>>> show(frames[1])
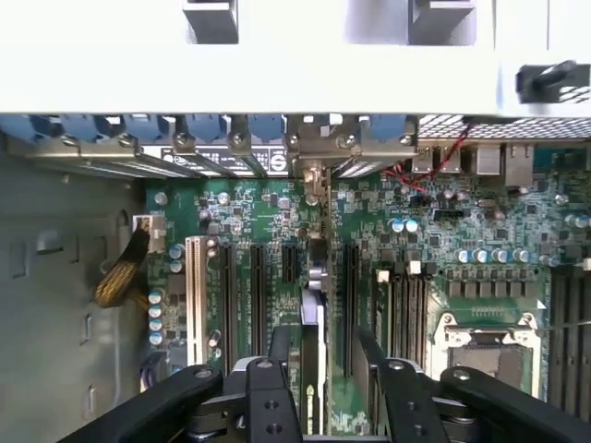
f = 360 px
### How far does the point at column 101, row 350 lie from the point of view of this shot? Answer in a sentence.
Measured from the camera, the point at column 101, row 350 is 198 mm away.

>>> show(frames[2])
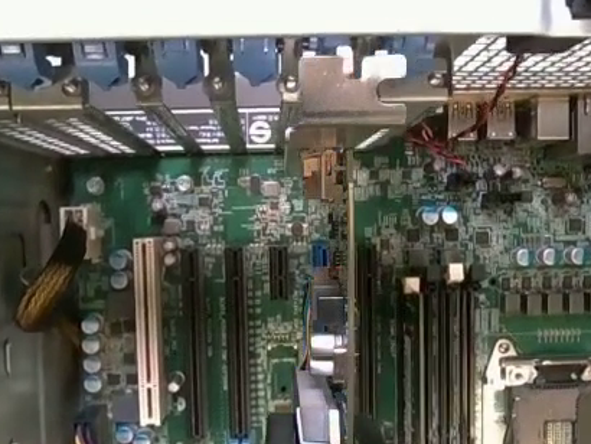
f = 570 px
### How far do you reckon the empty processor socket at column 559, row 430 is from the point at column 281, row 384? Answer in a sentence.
Between the empty processor socket at column 559, row 430 and the point at column 281, row 384, the distance is 138 mm.

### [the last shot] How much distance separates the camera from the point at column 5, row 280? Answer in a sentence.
From where the picture was taken, the point at column 5, row 280 is about 209 mm away.

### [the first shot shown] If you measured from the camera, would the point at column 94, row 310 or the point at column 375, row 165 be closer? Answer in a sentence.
Comparing the point at column 94, row 310 and the point at column 375, row 165, the smaller distance from the camera belongs to the point at column 375, row 165.

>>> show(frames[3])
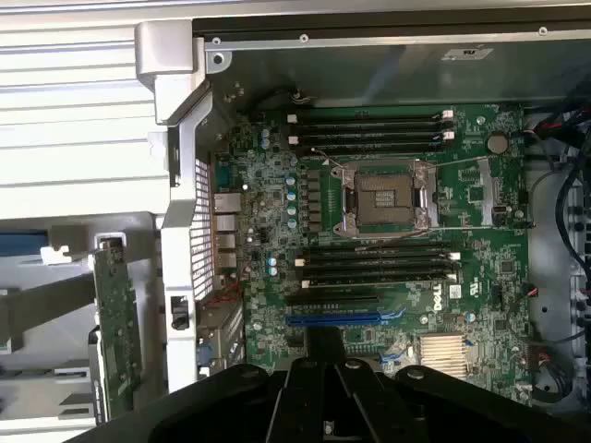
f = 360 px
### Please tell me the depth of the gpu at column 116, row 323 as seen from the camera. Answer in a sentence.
In this image, the depth of the gpu at column 116, row 323 is roughly 317 mm.

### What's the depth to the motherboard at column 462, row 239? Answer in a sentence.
In camera coordinates, the motherboard at column 462, row 239 has a depth of 355 mm.

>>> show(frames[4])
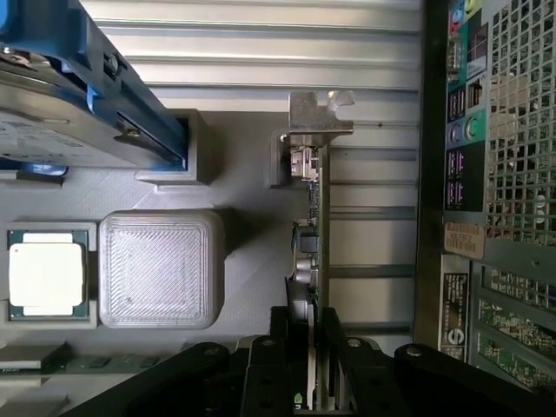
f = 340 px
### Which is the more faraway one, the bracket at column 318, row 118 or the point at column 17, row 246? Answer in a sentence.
Between the bracket at column 318, row 118 and the point at column 17, row 246, the greater distance from the camera belongs to the point at column 17, row 246.

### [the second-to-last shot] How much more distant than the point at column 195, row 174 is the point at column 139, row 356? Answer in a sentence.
With the point at column 195, row 174 set to zero depth, the point at column 139, row 356 sits at 135 mm.

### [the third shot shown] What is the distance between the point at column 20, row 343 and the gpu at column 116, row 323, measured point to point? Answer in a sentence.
The straight-line distance between the point at column 20, row 343 and the gpu at column 116, row 323 is 141 mm.

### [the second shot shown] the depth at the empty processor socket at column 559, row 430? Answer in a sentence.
The depth of the empty processor socket at column 559, row 430 is 274 mm.

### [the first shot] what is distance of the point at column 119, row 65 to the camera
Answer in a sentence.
In camera coordinates, the point at column 119, row 65 has a depth of 88 mm.

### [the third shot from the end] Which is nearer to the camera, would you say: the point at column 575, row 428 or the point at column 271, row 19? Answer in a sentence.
In the depth comparison of the point at column 575, row 428 and the point at column 271, row 19, the closer one is the point at column 271, row 19.

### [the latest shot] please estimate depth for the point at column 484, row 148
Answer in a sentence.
From where the picture was taken, the point at column 484, row 148 is about 177 mm away.

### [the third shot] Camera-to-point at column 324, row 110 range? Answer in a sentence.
The point at column 324, row 110 sits 353 mm from the camera.

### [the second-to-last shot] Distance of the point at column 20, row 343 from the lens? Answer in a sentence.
The camera's distance to the point at column 20, row 343 comes out to 370 mm.

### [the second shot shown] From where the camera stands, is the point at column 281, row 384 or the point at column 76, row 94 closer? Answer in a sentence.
Between the point at column 76, row 94 and the point at column 281, row 384, the nearer to the camera turns out to be the point at column 76, row 94.

